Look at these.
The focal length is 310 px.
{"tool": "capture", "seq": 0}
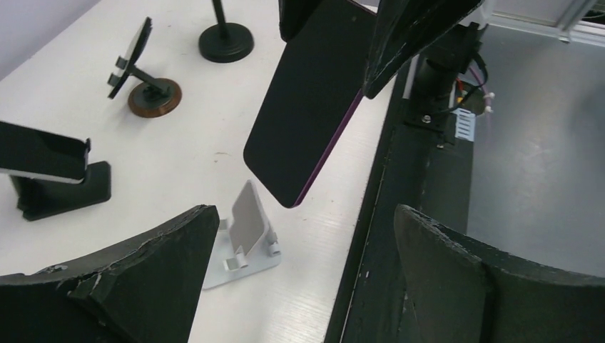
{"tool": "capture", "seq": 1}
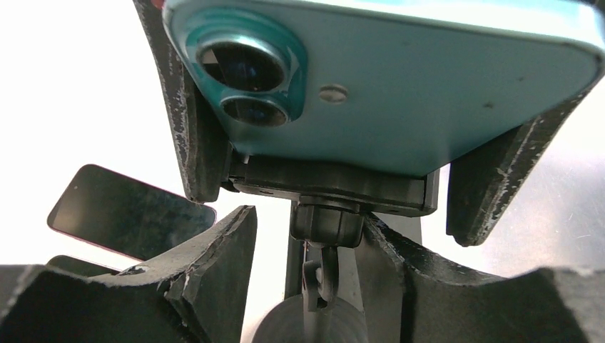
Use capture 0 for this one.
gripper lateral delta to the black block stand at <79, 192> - 0.33 m to the left
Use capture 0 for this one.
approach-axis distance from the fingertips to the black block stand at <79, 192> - 0.18 m
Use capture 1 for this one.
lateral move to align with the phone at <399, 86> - 0.02 m to the right
